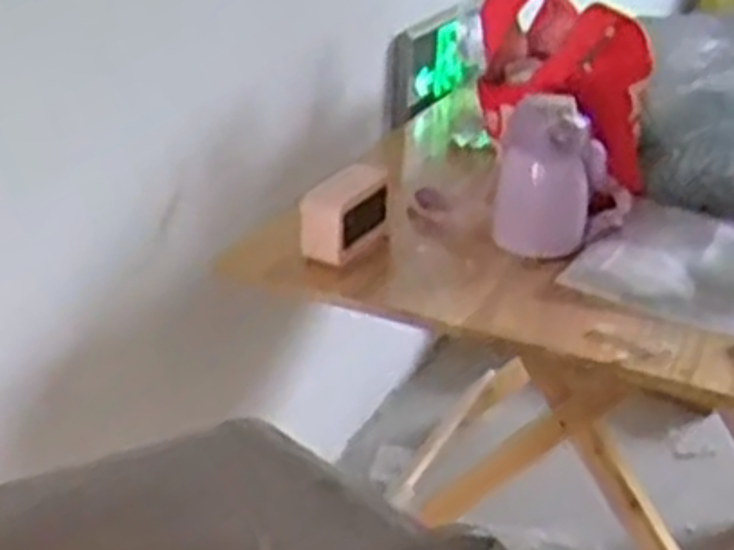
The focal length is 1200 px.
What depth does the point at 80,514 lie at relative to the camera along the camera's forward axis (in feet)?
1.803

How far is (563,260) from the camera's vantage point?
4.639 ft

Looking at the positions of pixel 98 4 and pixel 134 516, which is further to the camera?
pixel 98 4

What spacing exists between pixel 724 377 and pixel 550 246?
11.43 inches

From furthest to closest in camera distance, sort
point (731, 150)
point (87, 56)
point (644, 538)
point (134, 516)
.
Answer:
point (731, 150) > point (644, 538) > point (87, 56) > point (134, 516)

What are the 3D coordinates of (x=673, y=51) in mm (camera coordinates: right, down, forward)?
(419, -305, 1645)

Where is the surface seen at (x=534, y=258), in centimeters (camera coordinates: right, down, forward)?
(20.0, -1.9, 142.5)

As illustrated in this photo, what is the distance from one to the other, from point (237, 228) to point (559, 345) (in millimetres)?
399

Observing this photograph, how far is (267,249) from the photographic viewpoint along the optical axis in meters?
1.371

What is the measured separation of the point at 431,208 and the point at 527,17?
28.1 centimetres

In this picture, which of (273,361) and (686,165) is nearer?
(273,361)

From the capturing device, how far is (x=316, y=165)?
1.604 meters

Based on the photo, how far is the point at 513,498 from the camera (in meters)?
1.829

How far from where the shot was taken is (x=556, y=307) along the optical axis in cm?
133.3

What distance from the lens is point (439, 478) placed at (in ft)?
7.113

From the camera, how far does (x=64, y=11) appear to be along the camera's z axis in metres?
1.306

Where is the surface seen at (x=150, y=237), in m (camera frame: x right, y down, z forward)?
(-0.227, -0.038, 1.326)

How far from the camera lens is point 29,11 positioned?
126.8 centimetres

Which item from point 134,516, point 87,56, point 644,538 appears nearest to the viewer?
point 134,516

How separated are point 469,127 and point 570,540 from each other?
638mm

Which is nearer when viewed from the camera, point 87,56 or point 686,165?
point 87,56

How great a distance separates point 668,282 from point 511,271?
18.2 centimetres

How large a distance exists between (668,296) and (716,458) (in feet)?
2.473
